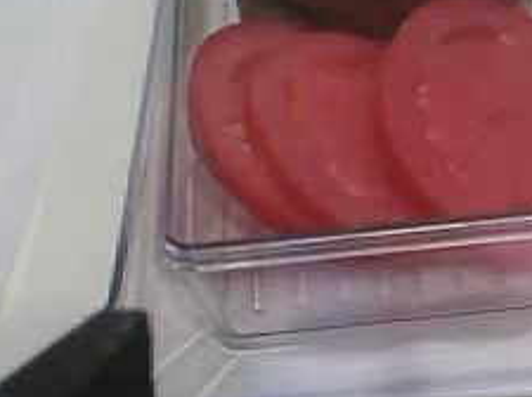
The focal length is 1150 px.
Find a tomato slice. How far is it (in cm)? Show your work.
Pixel: (313, 100)
Edge pixels: (261, 148), (376, 121)
Apparent size = √((376 − 261)² + (148 − 121)²) = 118 px
Physical size ≈ 3.2 cm
Depth = focal length × physical size ÷ apparent size = 1150 × 3.2 ÷ 118 = 31.2 cm
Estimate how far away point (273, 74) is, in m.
0.306
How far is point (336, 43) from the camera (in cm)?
32.2
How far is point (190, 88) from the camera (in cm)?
30.1
